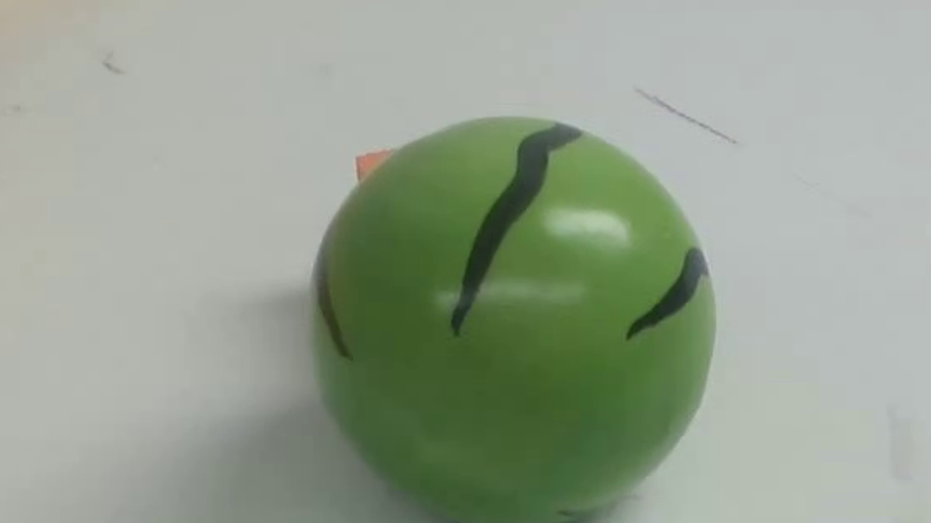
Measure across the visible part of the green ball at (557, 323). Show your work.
Physical span ≈ 7.1 cm
Endpoints: (317, 323), (713, 323)
Span in the image = 713 - 317 = 396 px
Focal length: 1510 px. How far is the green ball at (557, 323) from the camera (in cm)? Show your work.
Distance from the camera = focal length * physical span / span in the image = 1510 * 7.1 / 396 = 27.1 cm
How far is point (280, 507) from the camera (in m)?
0.304
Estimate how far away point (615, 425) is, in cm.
26.6
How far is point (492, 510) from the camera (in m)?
0.278
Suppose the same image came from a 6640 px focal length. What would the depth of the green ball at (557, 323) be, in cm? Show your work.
Distance from the camera = focal length * physical span / span in the image = 6640 * 7.1 / 396 = 119.1 cm
